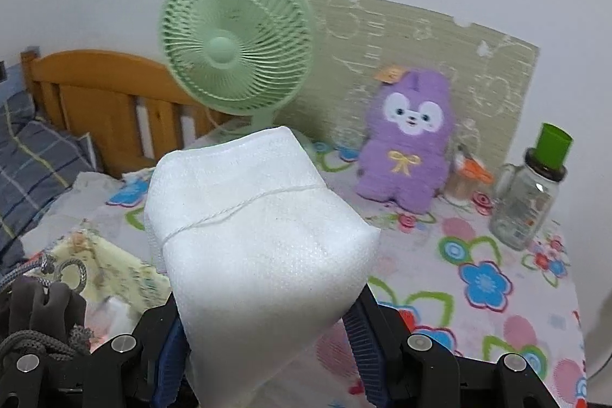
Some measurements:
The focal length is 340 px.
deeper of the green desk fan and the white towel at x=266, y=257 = The green desk fan
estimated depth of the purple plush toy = 0.451 m
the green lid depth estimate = 0.324 m
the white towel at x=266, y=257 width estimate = 0.063 m
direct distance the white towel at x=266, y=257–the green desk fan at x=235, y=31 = 0.345 m
